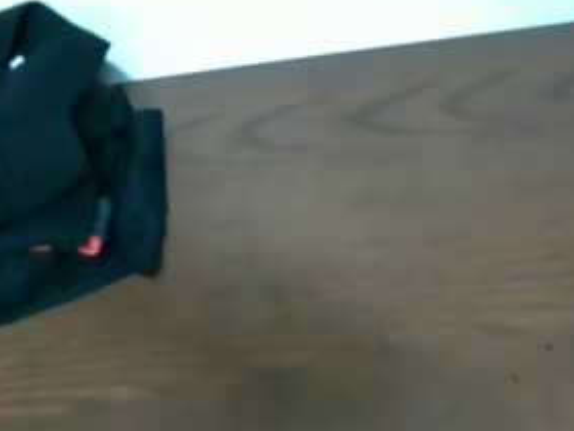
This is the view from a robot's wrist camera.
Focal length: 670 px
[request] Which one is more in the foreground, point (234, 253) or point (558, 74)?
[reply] point (234, 253)
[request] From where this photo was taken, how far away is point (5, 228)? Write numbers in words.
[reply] eighteen inches
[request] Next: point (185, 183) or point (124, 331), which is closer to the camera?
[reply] point (124, 331)
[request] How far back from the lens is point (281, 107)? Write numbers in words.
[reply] twenty-six inches
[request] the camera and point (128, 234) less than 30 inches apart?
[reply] yes
